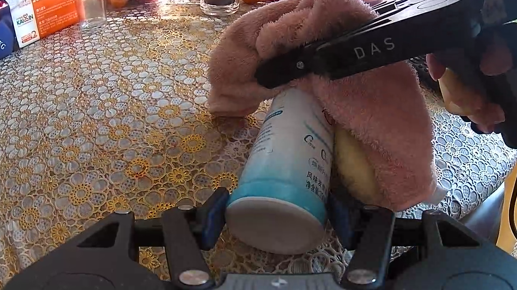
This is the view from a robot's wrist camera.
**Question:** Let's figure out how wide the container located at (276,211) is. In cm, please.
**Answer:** 4.0 centimetres

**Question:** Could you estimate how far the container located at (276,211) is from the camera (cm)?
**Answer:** 11.0 centimetres

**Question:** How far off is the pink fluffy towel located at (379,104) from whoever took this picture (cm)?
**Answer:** 14.9 centimetres

